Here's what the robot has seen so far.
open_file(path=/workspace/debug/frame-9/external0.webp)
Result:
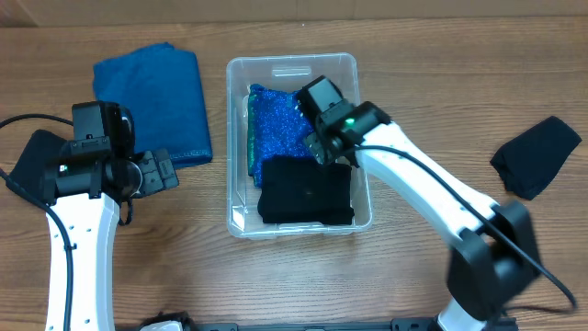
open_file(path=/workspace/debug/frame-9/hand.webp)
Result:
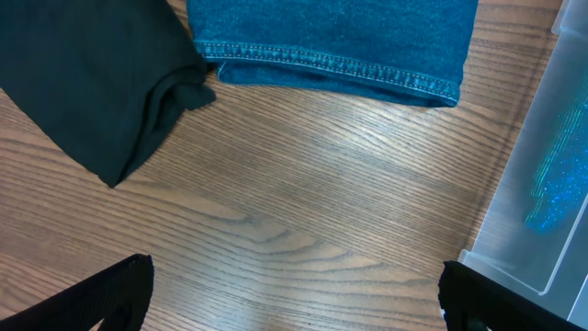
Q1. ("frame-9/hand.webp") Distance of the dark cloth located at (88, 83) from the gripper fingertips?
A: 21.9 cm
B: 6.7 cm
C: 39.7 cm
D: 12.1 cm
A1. A

